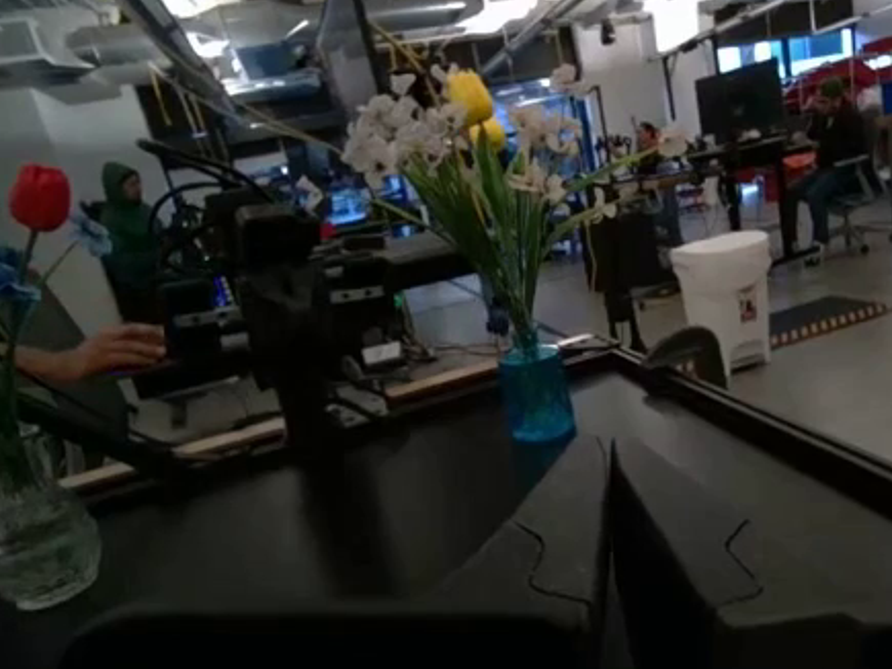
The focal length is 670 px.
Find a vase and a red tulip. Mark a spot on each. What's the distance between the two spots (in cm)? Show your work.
Vase: at (37, 532), depth ≈ 49.9 cm
Red tulip: at (42, 191), depth ≈ 45.7 cm
Gap across the image ≈ 25.1 cm
Depth gap = 49.9 − 45.7 = 4.2 cm
Straight-line distance = √(gap across the image² + depth gap²) = √(25.1² + 4.2²) = 25.4 cm
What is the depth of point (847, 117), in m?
4.144
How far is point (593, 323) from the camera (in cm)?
405.0
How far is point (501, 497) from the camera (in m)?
0.544
